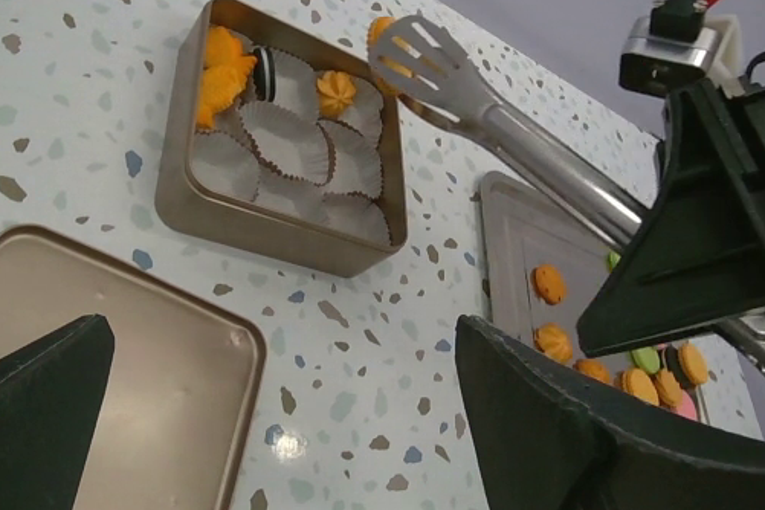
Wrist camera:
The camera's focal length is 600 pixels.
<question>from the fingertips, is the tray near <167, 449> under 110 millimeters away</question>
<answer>Nope</answer>
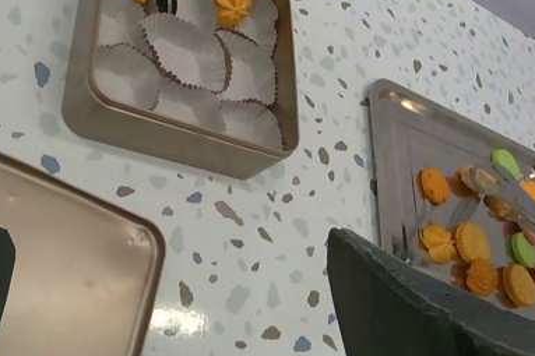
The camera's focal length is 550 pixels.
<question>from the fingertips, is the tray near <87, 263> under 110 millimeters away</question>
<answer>Nope</answer>
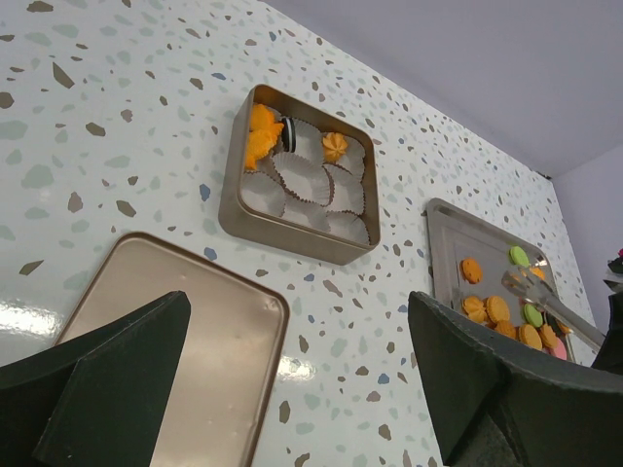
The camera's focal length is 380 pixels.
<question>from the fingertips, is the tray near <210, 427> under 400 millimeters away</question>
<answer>Yep</answer>
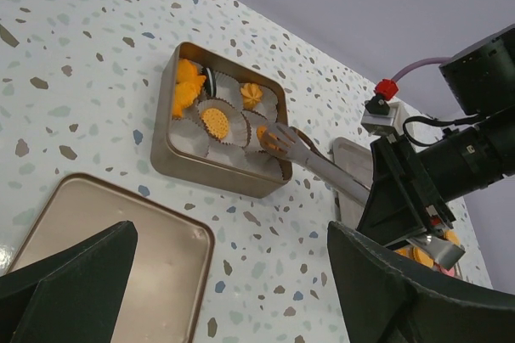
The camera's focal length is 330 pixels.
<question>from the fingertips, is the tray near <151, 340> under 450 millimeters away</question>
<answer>Yep</answer>
